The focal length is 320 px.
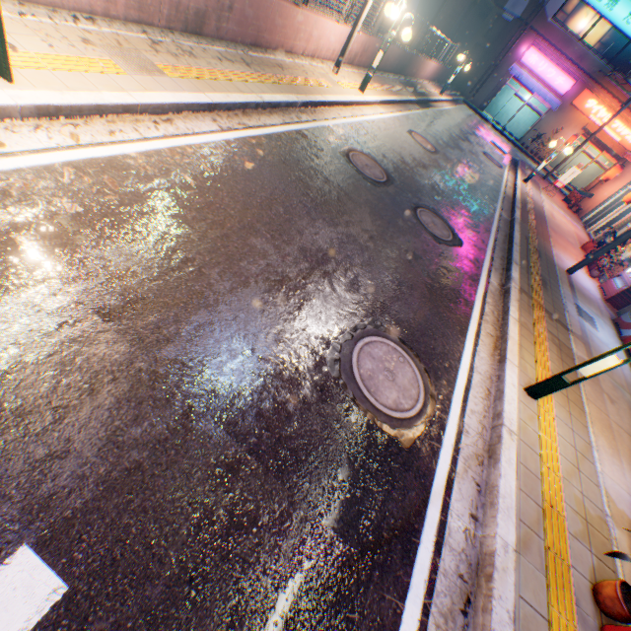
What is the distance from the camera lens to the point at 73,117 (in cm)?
362

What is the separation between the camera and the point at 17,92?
10.6 ft

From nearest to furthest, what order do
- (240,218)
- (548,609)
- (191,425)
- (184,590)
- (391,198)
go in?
(184,590)
(191,425)
(548,609)
(240,218)
(391,198)

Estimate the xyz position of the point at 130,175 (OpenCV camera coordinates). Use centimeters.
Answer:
(-212, -161, 362)

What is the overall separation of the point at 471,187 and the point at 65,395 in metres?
12.7

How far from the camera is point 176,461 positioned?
7.35ft

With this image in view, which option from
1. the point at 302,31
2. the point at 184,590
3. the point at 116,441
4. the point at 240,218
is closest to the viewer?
the point at 184,590

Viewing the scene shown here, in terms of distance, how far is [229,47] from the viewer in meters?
6.87

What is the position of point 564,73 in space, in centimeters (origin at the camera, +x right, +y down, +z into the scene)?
(1968, -1913, 2494)

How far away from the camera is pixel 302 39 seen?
880 cm

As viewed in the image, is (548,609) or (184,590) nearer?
(184,590)

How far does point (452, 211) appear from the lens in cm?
857

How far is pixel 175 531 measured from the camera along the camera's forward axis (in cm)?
202

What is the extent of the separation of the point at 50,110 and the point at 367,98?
979 cm

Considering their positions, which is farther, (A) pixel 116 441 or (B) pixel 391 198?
(B) pixel 391 198

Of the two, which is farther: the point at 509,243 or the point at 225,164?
the point at 509,243

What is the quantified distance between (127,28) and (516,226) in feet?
36.0

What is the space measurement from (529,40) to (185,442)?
120 ft

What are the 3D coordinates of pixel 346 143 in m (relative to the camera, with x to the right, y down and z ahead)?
(0.75, -4.17, 7.65)

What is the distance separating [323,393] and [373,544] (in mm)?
1293

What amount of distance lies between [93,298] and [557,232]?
1619 cm

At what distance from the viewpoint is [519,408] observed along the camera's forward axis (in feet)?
14.1

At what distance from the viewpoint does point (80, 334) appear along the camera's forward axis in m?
2.41
